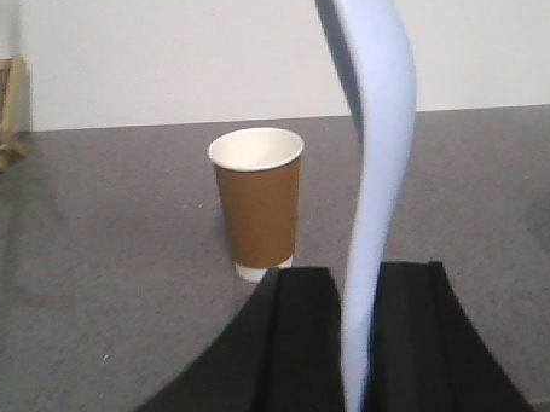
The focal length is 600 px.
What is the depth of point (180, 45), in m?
0.90
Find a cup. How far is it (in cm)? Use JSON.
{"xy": [268, 204], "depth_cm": 54.0}
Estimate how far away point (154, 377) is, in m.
0.48
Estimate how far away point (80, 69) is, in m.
0.90
